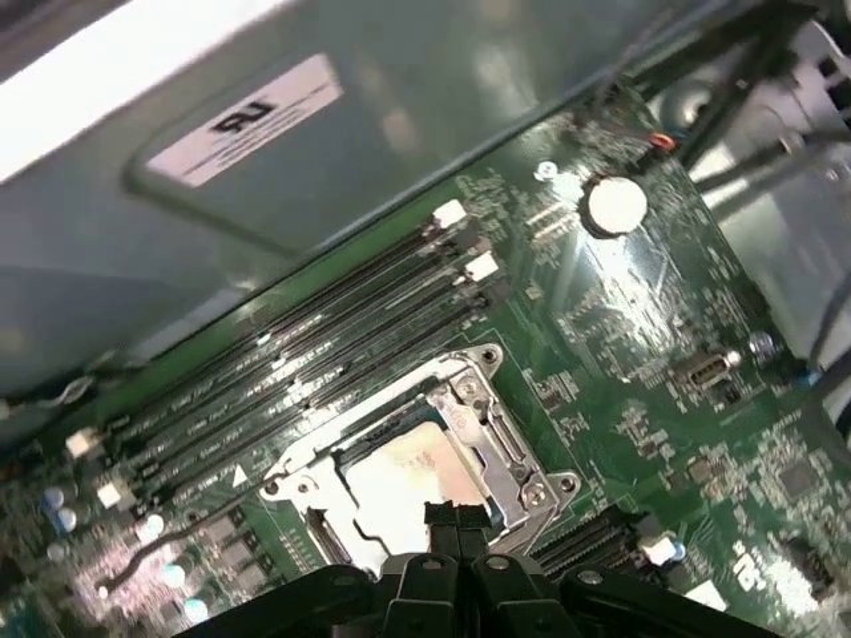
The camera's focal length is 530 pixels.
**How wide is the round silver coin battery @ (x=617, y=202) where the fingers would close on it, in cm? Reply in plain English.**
A grasp on the round silver coin battery @ (x=617, y=202) requires a jaw opening of about 2.1 cm.

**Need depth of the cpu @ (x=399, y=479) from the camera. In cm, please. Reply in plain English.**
From where the picture was taken, the cpu @ (x=399, y=479) is about 18.8 cm away.

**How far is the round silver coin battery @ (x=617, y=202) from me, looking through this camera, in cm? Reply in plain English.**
The estimated depth of the round silver coin battery @ (x=617, y=202) from the camera is 18.6 cm.

